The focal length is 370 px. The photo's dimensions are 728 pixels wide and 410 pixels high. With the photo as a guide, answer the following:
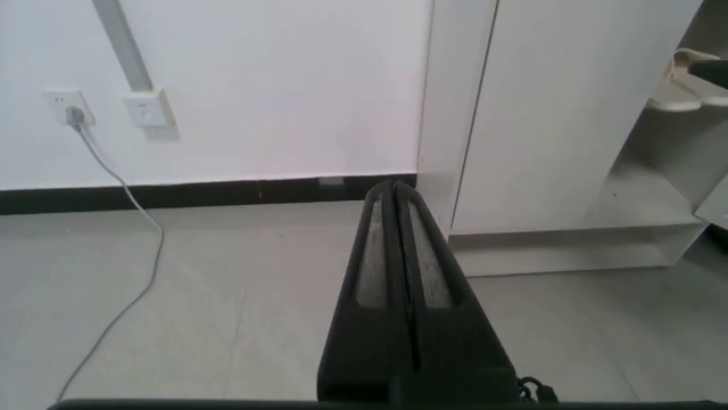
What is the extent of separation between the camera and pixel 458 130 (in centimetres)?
47.2

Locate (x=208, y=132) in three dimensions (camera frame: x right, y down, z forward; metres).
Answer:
(-0.278, -0.142, 0.687)

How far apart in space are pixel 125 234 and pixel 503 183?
70.3 centimetres

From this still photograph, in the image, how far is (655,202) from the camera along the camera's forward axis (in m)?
0.62

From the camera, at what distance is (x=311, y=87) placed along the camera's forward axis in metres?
0.65

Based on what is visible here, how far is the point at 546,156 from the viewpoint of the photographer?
48.7 cm

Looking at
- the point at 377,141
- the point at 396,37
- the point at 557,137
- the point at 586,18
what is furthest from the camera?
the point at 377,141

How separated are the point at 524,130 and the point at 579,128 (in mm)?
72

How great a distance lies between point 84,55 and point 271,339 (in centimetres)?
53.9

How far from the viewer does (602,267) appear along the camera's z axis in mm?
675

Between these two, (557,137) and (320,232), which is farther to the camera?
(320,232)

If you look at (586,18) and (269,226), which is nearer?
(586,18)

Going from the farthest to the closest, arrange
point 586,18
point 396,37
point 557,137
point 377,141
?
1. point 377,141
2. point 396,37
3. point 557,137
4. point 586,18

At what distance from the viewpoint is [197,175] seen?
0.74 m

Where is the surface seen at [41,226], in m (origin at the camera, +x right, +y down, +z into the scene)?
(-0.644, 0.033, 0.753)

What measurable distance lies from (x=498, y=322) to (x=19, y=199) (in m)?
0.94

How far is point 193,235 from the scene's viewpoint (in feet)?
2.41

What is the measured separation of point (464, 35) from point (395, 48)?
203 mm

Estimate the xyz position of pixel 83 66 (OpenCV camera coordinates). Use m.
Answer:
(-0.446, -0.232, 0.601)

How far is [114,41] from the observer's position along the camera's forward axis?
0.56m

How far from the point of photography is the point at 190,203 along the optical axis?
0.77 metres

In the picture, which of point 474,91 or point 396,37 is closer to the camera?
point 474,91

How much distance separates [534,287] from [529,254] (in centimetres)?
6.1
